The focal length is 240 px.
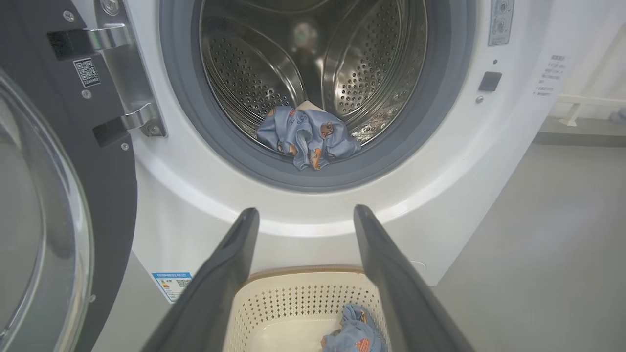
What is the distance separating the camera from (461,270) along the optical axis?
587 mm

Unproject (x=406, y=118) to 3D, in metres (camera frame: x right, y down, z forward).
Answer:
(0.126, -0.069, 0.321)

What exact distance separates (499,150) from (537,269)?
502 millimetres

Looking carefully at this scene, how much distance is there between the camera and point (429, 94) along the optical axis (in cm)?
28.8

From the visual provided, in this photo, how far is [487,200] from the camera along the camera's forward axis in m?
0.378

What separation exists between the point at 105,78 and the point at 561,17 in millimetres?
438

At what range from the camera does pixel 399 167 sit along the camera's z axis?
346mm

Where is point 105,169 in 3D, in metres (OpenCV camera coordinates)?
(-0.185, -0.001, 0.213)

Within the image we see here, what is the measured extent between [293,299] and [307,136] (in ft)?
1.035

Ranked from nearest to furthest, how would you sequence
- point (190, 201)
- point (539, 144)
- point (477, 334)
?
point (190, 201) < point (477, 334) < point (539, 144)

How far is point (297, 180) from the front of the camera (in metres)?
0.343

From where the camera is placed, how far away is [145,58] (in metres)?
0.226

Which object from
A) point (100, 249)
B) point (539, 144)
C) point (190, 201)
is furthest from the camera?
point (539, 144)

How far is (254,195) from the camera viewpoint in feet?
1.146

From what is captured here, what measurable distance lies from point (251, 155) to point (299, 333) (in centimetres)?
37.2

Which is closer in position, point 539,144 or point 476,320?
point 476,320

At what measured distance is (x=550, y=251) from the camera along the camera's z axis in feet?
2.082

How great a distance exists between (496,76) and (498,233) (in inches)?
23.58

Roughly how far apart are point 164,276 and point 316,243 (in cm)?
27.6

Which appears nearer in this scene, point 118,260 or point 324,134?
point 118,260

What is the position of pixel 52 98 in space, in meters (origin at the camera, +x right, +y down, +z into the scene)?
(-0.182, -0.051, 0.161)

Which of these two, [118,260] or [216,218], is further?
[216,218]

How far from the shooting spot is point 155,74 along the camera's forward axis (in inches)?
9.30
